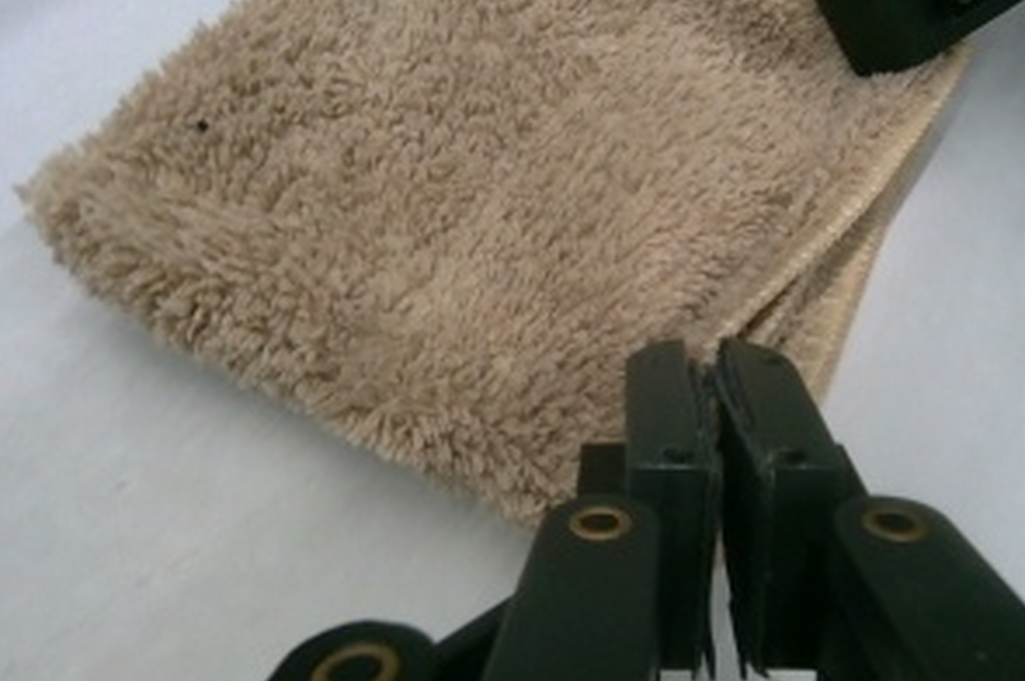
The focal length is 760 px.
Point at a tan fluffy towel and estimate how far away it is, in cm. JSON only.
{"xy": [498, 161], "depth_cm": 12.3}
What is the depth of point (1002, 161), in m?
0.170
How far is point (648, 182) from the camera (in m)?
0.126
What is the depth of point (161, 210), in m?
0.104
